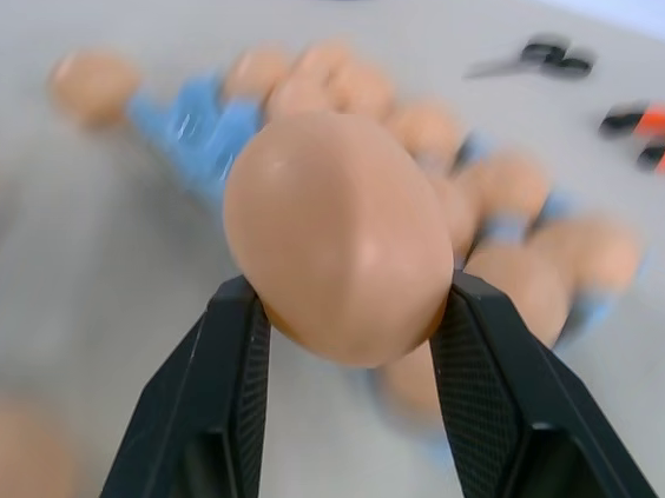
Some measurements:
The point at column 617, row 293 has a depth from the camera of 20.4cm.
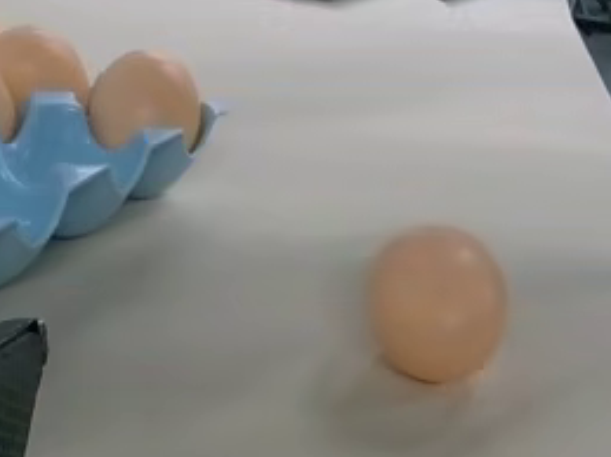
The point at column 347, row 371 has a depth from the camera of 25.6cm.
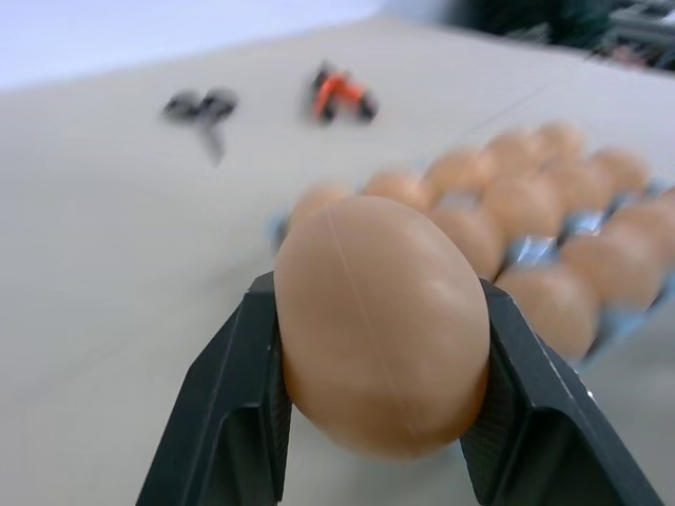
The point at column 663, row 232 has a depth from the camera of 18.4cm.
